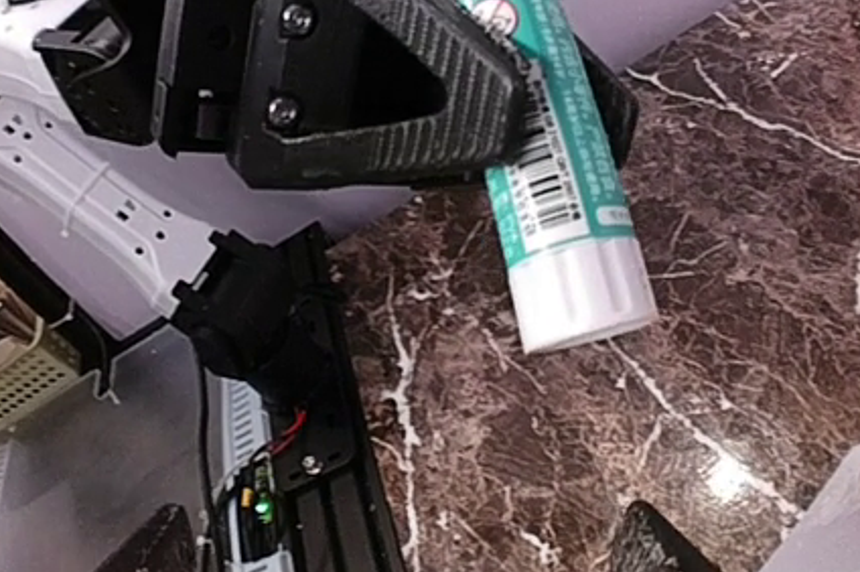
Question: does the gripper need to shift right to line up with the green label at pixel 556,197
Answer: yep

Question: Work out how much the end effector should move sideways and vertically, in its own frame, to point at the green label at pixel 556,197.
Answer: 24 millimetres to the right and 39 millimetres up

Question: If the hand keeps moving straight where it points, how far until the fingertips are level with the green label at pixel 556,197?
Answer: approx. 35 millimetres

